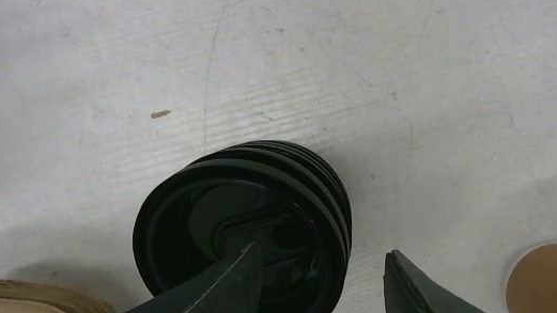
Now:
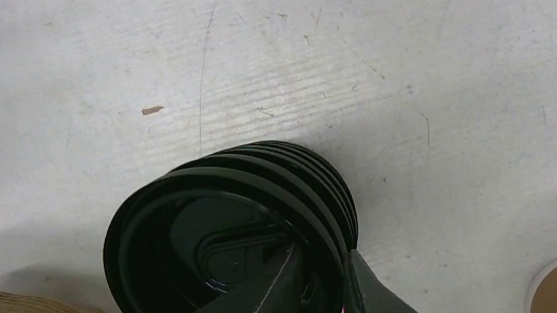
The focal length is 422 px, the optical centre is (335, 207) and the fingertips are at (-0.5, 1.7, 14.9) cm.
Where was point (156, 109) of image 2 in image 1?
[164, 113]
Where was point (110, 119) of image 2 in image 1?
[121, 122]
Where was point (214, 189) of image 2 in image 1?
[227, 178]
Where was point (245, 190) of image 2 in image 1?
[255, 177]
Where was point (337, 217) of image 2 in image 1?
[338, 201]
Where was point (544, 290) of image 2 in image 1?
[517, 274]
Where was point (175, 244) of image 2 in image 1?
[193, 230]
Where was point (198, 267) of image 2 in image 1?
[214, 250]
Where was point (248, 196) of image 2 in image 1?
[258, 182]
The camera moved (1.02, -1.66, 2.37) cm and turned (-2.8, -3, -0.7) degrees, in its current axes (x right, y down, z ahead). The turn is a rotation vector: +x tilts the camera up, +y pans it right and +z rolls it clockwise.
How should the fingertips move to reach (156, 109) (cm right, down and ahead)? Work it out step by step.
Match in image 1: (164, 113)
Lens distortion: small
Corrected for the turn = (164, 113) rotated by (2.8, 3, 0.7) degrees = (189, 91)
Shift in x = 189 - 156 = 33 px
Pixels from centre = 189 - 335 = -146 px
Depth = (focal length × move right - pixels from centre × move ahead) / shift = (422 × 1.02 - (-146) × 2.37) / 33 = (430.44 - (-346.02)) / 33 = 776.46 / 33 = 23.5 cm
Right of the camera = (x - centre x) × depth / focal length = (156 - 335) × 23.5 / 422 = -10.0 cm
Down from the camera = (y - centre y) × depth / focal length = (109 - 207) × 23.5 / 422 = -5.5 cm
Offset = (right, down, depth) - fingertips = (-10.0, -5.5, 23.5) - (-0.5, 1.7, 14.9) = (-9.5, -7.2, 8.6) cm
Between the fingers? no
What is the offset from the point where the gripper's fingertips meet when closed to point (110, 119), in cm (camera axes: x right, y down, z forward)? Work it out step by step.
Match in image 1: (121, 122)
Lens distortion: small
Corrected for the turn = (121, 122) rotated by (2.8, 3, 0.7) degrees = (147, 100)
Shift in x = 147 - 110 = 37 px
Pixels from centre = 147 - 335 = -188 px
Depth = (focal length × move right - pixels from centre × move ahead) / shift = (422 × 1.02 - (-188) × 2.37) / 37 = (430.44 - (-445.56)) / 37 = 876 / 37 = 23.7 cm
Right of the camera ≈ -12.8 cm
Down from the camera ≈ -5.0 cm
Offset = (right, down, depth) - fingertips = (-12.8, -5.0, 23.7) - (-0.5, 1.7, 14.9) = (-12.3, -6.7, 8.8) cm
Between the fingers? no
